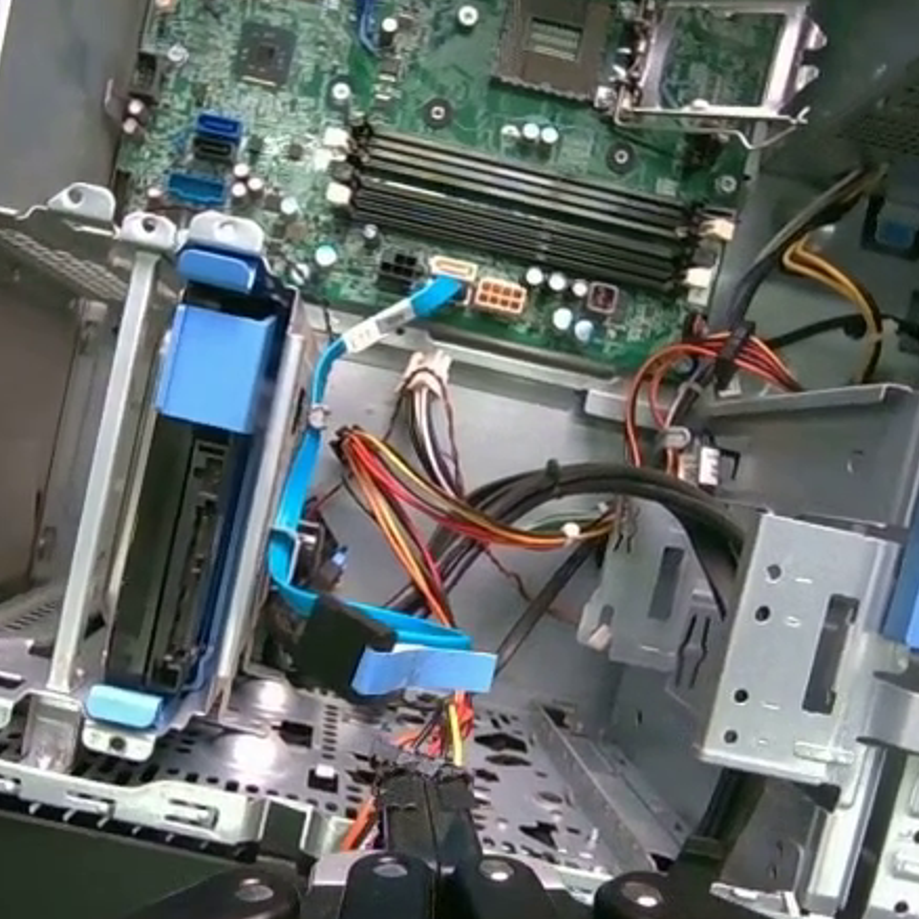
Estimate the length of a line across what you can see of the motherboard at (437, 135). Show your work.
Actual size ≈ 24.1 cm
Opposite edges: (138, 64), (734, 206)
Apparent size = √((734 - 138)² + (206 - 64)²) = 613 px
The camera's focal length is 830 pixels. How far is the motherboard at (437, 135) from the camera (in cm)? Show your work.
Depth = focal length · actual size / apparent size = 830 · 24.1 / 613 = 32.6 cm
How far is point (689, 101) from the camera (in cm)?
32.4
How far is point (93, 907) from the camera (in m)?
0.19
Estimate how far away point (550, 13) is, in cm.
32.5
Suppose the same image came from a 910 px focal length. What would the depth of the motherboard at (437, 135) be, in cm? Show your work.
Depth = focal length · actual size / apparent size = 910 · 24.1 / 613 = 35.8 cm
